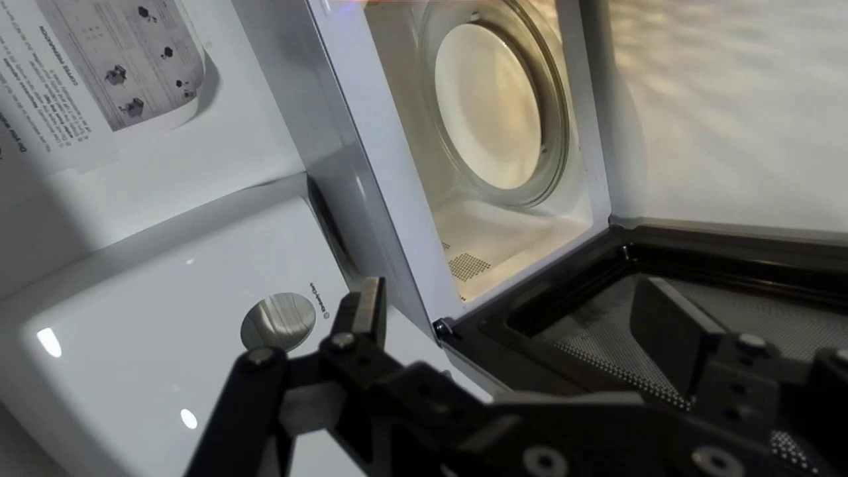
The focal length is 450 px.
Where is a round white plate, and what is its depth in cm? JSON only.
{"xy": [487, 106], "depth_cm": 52.0}
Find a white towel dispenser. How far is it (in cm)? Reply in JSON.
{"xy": [165, 279], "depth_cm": 45.5}
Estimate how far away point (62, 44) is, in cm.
46.8
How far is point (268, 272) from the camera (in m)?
0.494
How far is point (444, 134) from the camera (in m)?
0.647
